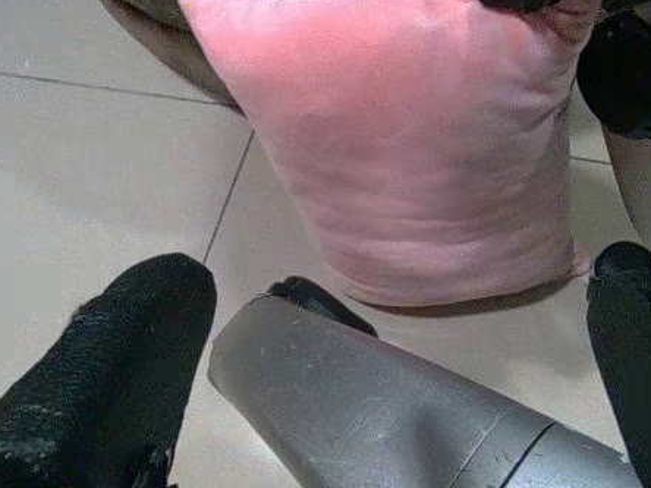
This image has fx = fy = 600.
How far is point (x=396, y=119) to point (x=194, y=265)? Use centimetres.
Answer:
Roughly 33.4 centimetres.
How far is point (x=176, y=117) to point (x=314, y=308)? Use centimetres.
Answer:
Roughly 55.8 centimetres.
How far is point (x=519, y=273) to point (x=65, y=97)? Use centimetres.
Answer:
Roughly 67.4 centimetres.
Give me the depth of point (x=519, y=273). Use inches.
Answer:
22.6 inches.
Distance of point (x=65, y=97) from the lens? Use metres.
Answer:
0.863 metres or so.
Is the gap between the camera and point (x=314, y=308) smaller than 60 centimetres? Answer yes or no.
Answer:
yes
